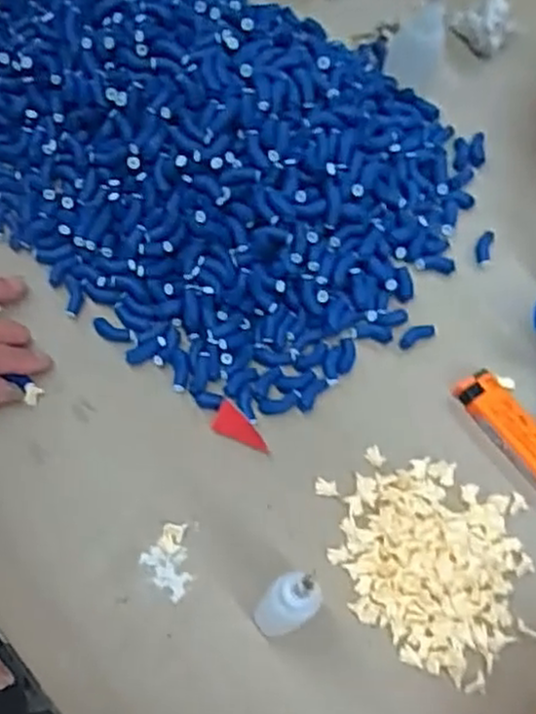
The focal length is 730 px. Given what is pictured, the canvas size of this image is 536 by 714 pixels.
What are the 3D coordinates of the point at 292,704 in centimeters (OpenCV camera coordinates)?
(1.3, 17.9, 35.5)

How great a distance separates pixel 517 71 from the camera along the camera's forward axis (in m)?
0.591

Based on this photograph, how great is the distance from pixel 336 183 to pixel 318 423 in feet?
0.463

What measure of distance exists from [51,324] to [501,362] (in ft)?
0.874

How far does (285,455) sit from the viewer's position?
41.2 centimetres

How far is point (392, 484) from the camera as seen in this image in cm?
40.8

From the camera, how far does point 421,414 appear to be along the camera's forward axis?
433 millimetres

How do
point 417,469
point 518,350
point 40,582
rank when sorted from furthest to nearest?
point 518,350
point 417,469
point 40,582

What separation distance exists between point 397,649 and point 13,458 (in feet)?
0.760

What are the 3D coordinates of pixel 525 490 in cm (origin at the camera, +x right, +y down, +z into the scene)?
(14.1, 7.7, 41.6)

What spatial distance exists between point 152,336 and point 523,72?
352 mm

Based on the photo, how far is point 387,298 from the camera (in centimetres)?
46.0

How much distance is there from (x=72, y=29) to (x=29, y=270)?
0.517 feet

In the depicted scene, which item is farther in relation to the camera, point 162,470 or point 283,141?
point 283,141

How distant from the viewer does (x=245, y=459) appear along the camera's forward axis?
40.7 cm

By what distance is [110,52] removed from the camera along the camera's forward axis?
0.475 meters

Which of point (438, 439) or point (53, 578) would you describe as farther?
point (438, 439)

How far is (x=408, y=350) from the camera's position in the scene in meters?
0.454

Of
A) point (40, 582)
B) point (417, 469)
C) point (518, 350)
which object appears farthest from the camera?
point (518, 350)

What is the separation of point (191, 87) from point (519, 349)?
248mm

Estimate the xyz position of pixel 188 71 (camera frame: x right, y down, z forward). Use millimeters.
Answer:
(-50, -163, 461)

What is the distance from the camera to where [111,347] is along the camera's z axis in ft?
1.406

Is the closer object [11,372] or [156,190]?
[11,372]
